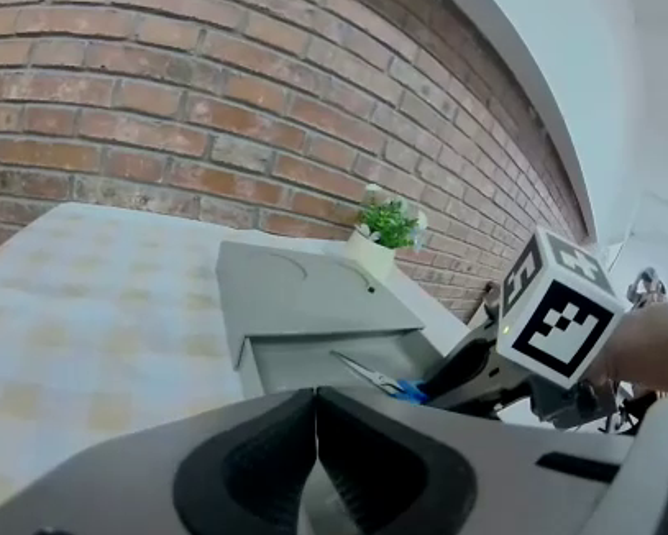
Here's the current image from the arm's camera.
### Estimate how far the surface at (360, 256) lies from the surface at (141, 169) in the physical scene. Use meters.
roughly 0.458 m

### Out of the surface at (169, 110) and the surface at (279, 224), which one is the farther away?
the surface at (279, 224)

### For my depth test, please say which of the surface at (360, 256) and the surface at (141, 169) is the farther object.
the surface at (360, 256)

### Is the surface at (460, 104) more than 0.3 m from where the picture was taken?
yes

### Is the surface at (160, 118) nearer the camera than the surface at (432, 438), or is it the reverse?
the surface at (432, 438)

### How far would I have to move to get from the surface at (279, 224) to the surface at (169, 110) in a straight line in meters?
roughly 0.308 m

